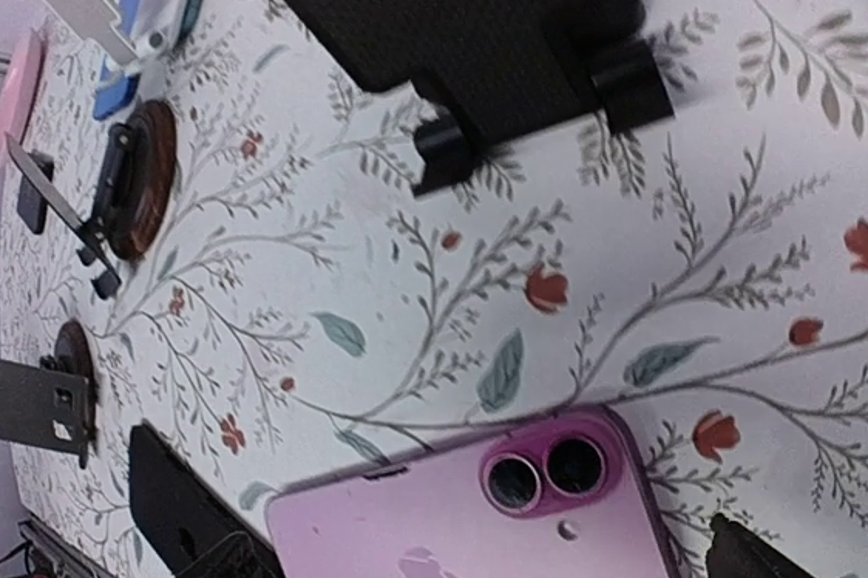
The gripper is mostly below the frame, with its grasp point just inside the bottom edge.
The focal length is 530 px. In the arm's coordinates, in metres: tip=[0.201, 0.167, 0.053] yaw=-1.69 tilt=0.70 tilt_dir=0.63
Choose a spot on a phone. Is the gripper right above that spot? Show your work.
Phone: at (511, 546)
Spot straight below the gripper: (552, 510)
Offset right in the picture ~ -0.013 m
Offset up in the picture ~ -0.014 m
Picture right, in the arm's axes = (cos(yaw), sin(yaw)) = (cos(-1.69), sin(-1.69)) = (-0.119, -0.993)
Picture up, in the arm's axes = (-sin(yaw), cos(yaw)) = (0.993, -0.119)
Move = offset right * picture right + offset up * picture up = -0.013 * (-0.119, -0.993) + (-0.014) * (0.993, -0.119) = (-0.012, 0.015) m
New position = tip + move = (0.201, 0.167) + (-0.012, 0.015) = (0.189, 0.182) m
Distance to move = sqrt((-0.012)**2 + 0.015**2) = 0.019 m
Lined up (within 0.02 m)? 0.019 < 0.02, so yes
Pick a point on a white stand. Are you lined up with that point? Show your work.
White stand: at (130, 51)
Spot straight below the gripper: (552, 510)
Offset right in the picture ~ -0.221 m
Offset up in the picture ~ 0.196 m
Picture right, in the arm's axes = (cos(yaw), sin(yaw)) = (cos(-1.69), sin(-1.69)) = (-0.119, -0.993)
Picture up, in the arm's axes = (-sin(yaw), cos(yaw)) = (0.993, -0.119)
Move = offset right * picture right + offset up * picture up = -0.221 * (-0.119, -0.993) + 0.196 * (0.993, -0.119) = (0.221, 0.196) m
New position = tip + move = (0.201, 0.167) + (0.221, 0.196) = (0.422, 0.363) m
Distance to move = sqrt(0.221**2 + 0.196**2) = 0.295 m
Lined up (within 0.02 m)? 0.295 >= 0.02, so no
